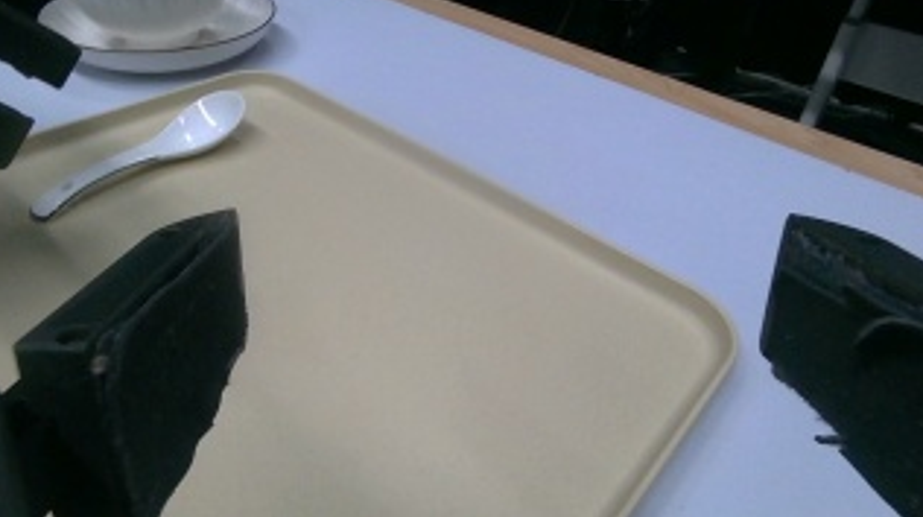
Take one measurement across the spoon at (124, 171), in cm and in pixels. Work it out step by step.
Physical size ≈ 13.4 cm
Endpoints: (44, 220), (244, 100)
Apparent size = √((244 - 44)² + (220 - 100)²) = 233 px
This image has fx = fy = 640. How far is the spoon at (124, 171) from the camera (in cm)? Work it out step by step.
Distance from the camera = focal length · physical size / apparent size = 640 · 13.4 / 233 = 36.8 cm
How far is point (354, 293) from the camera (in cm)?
29.9
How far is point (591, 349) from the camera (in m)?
0.280
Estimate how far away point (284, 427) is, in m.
0.239
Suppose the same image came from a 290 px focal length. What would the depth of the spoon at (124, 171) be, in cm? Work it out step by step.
Distance from the camera = focal length · physical size / apparent size = 290 · 13.4 / 233 = 16.7 cm
